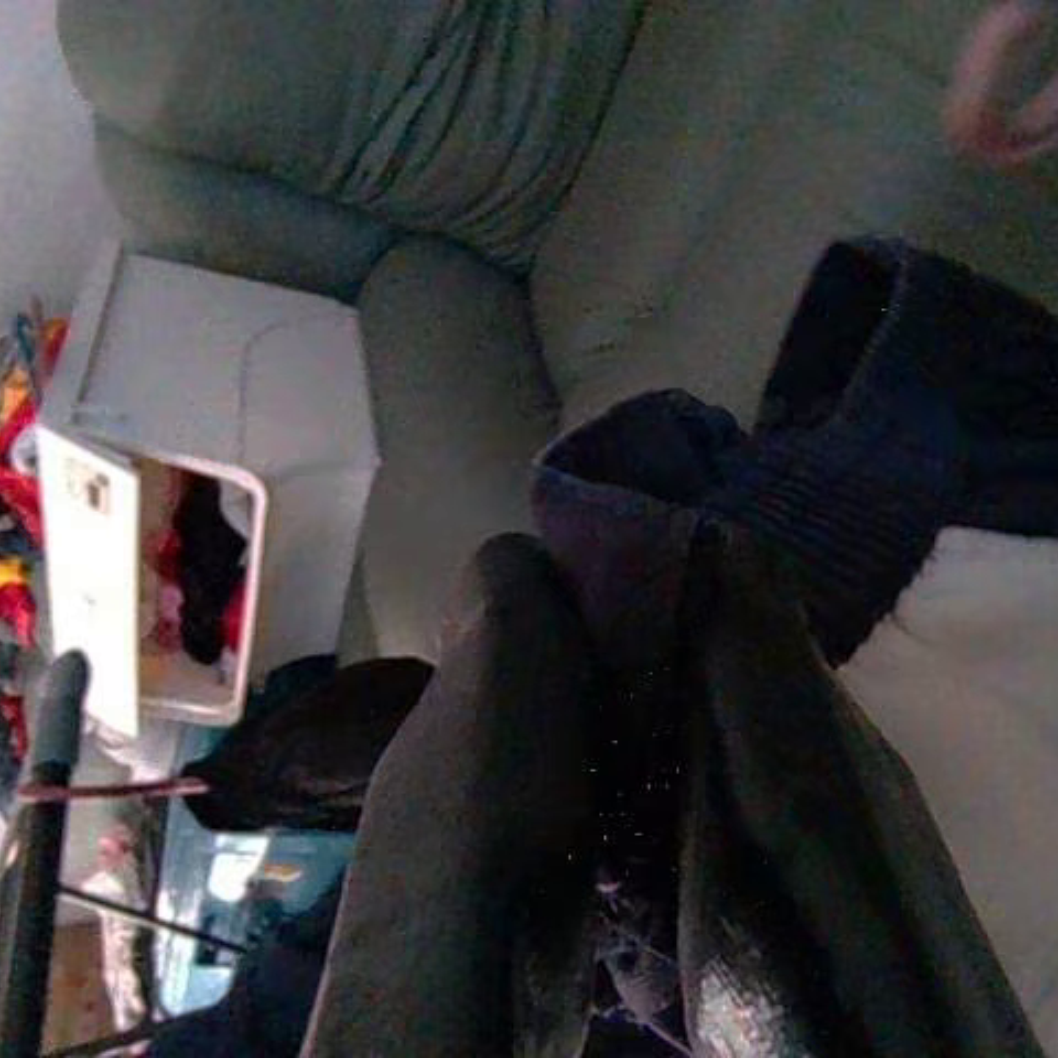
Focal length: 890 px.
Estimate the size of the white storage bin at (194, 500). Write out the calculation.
Actual size ≈ 45.4 cm
Opposite edges: (145, 711), (246, 279)
Size in pixels = sqrt((246 - 145)^2 + (711 - 279)^2) = 444 px
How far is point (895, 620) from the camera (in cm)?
10.9
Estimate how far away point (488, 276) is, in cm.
92.0
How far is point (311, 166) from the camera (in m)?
0.90
